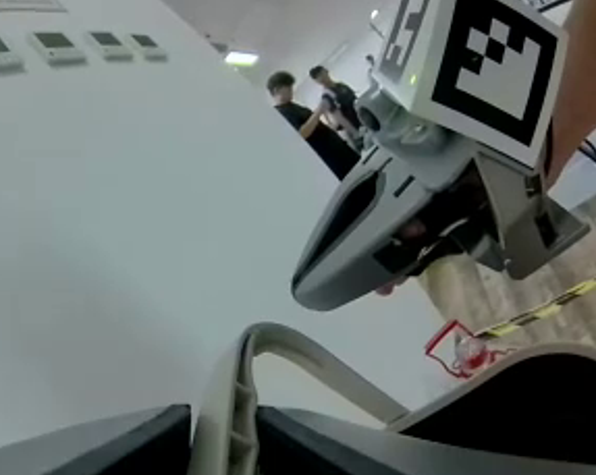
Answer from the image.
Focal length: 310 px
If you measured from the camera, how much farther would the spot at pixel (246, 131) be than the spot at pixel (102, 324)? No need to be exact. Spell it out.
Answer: forty-eight centimetres
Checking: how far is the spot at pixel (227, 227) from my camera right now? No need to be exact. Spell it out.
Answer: forty-nine centimetres
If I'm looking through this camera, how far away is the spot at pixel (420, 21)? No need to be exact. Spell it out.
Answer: thirteen centimetres
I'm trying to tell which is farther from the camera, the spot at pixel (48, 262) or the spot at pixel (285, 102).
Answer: the spot at pixel (285, 102)
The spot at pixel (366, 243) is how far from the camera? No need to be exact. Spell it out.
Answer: seventeen centimetres
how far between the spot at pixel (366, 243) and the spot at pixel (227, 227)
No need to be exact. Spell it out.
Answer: thirty-five centimetres
